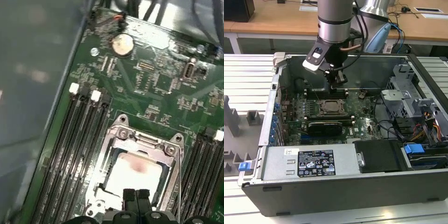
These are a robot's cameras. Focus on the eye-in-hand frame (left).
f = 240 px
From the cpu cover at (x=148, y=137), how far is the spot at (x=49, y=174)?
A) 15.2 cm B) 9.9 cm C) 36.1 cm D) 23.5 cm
B)
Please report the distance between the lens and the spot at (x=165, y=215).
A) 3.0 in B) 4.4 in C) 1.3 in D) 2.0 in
B)
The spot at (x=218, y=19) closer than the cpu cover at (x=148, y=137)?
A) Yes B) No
A)
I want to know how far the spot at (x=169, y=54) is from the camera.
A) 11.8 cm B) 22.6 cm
B)
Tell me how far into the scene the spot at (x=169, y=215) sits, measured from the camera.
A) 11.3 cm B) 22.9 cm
A)
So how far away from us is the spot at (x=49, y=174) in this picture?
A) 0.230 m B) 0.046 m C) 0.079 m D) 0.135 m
A)
